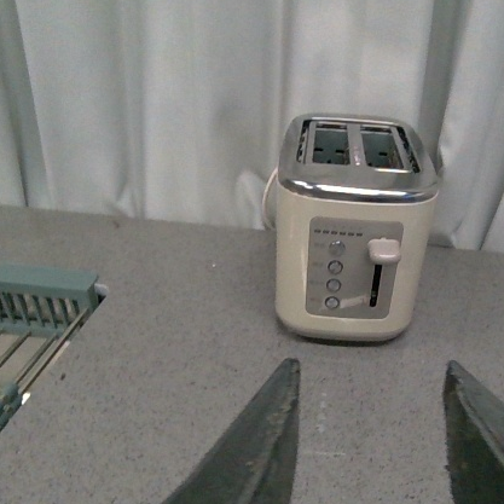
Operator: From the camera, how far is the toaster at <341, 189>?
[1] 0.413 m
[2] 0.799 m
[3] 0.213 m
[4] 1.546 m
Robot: [1] 0.413 m
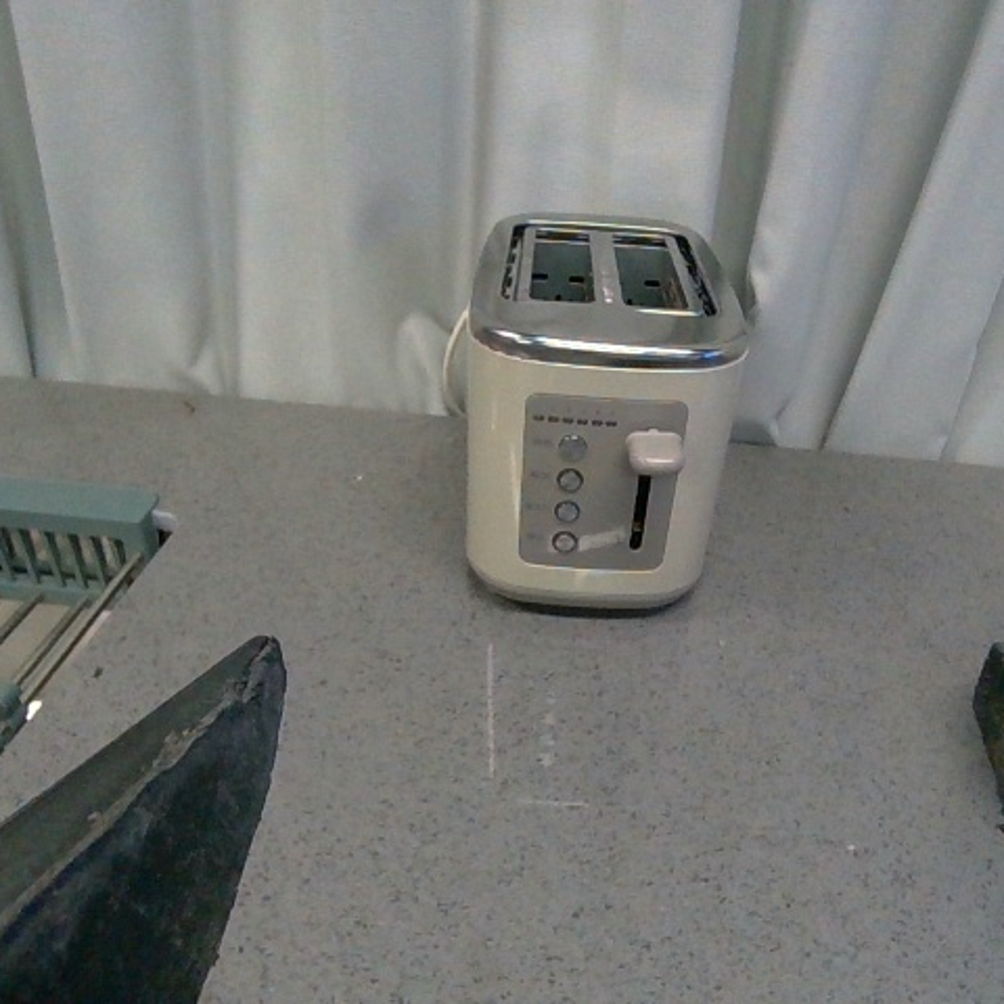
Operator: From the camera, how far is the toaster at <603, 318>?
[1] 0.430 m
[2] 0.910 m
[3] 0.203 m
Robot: [1] 0.430 m
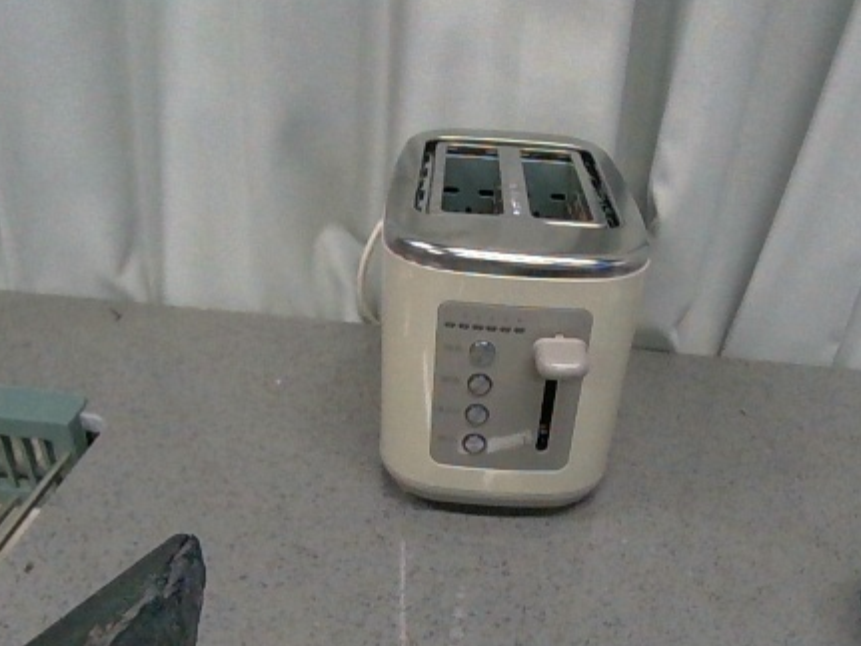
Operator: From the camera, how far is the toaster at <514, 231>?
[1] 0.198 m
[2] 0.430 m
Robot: [2] 0.430 m
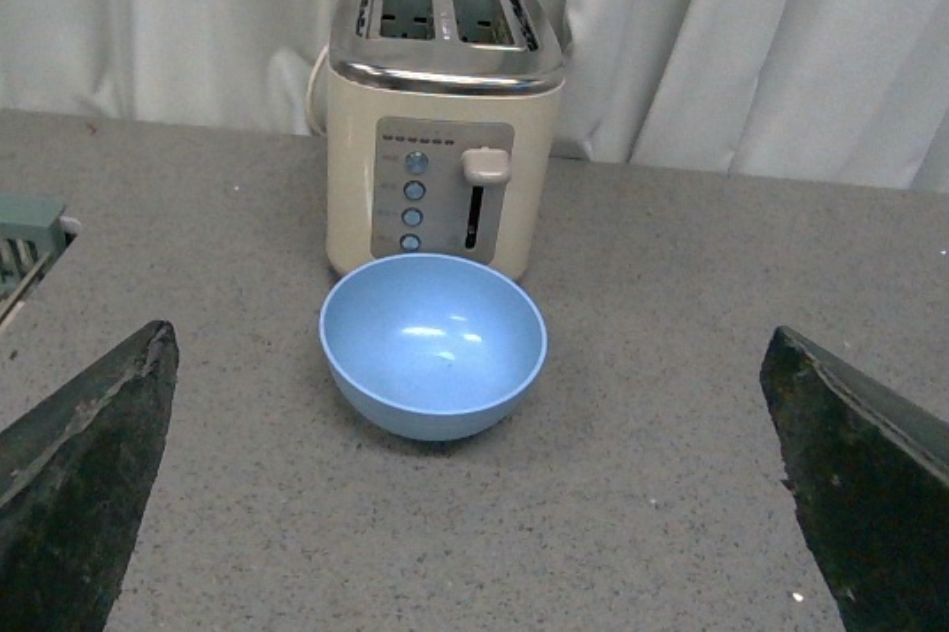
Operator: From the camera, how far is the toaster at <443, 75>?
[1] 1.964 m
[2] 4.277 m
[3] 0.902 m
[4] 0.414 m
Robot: [4] 0.414 m
